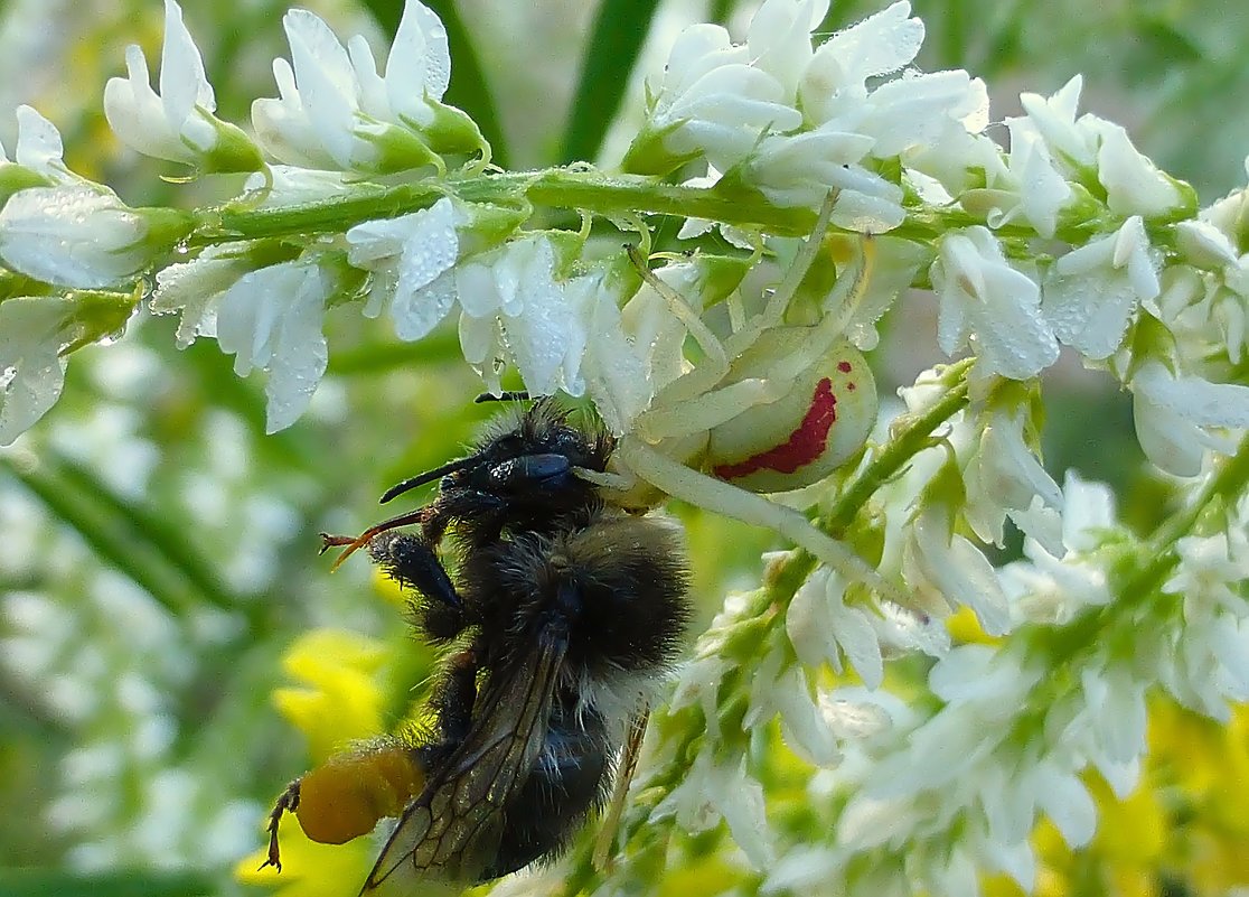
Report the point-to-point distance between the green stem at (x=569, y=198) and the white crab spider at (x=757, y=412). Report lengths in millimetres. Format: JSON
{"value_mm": 9}
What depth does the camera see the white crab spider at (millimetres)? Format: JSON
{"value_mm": 60}
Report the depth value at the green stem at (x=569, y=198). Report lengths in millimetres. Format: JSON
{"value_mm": 55}
